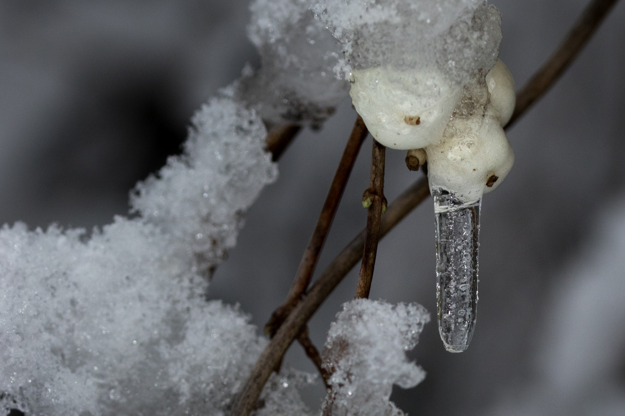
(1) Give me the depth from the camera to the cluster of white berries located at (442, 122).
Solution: 9.8 cm.
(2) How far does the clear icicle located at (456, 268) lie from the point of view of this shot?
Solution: 10.6 cm.
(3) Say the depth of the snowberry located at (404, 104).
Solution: 9.5 cm.
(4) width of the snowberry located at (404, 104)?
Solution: 1.1 cm.
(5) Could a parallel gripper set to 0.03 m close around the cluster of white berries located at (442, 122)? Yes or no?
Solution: Yes.
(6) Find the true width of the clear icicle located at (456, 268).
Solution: 0.5 cm.
